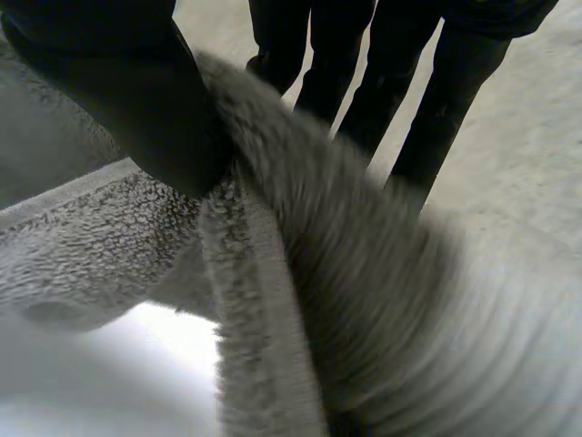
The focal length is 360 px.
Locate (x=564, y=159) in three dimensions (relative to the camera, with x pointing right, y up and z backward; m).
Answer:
(0.415, 0.084, -0.533)

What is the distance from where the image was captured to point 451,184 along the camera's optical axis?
1.974ft

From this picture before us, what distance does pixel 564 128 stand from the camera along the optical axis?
0.53 m

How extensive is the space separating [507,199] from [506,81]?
0.18m

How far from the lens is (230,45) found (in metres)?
0.79

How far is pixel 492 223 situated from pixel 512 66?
246 millimetres

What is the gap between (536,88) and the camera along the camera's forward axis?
0.54m

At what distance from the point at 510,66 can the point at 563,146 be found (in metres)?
0.14

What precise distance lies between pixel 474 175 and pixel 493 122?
8.7 cm

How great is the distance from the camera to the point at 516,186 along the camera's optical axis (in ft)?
1.84

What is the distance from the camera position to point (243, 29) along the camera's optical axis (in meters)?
0.78

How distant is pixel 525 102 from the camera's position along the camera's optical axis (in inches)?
21.53

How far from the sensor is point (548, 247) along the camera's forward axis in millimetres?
550

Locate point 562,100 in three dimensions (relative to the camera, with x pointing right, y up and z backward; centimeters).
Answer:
(41.0, 17.1, -52.9)

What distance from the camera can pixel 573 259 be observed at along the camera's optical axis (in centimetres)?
53.9

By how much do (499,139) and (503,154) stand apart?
0.02 m

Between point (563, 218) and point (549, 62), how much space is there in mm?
236

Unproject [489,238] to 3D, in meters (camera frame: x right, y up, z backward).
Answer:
(0.331, -0.037, -0.584)
